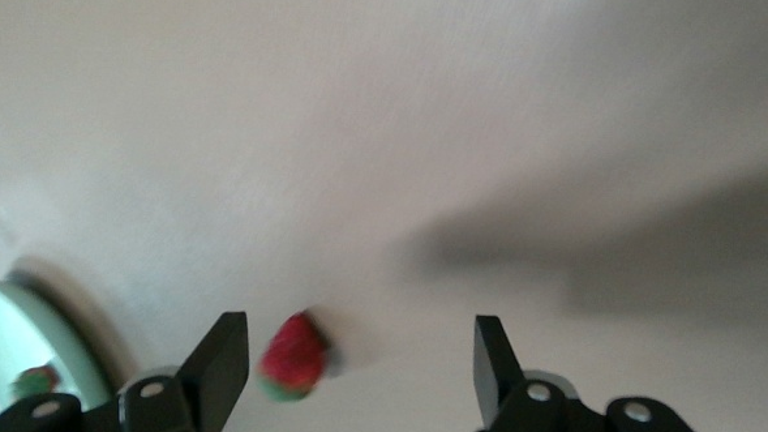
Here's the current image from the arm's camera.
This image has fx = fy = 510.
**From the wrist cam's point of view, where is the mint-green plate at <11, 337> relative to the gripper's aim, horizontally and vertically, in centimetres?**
left: 29.5cm, then down: 11.6cm

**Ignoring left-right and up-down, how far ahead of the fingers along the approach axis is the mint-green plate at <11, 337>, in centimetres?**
22.6cm

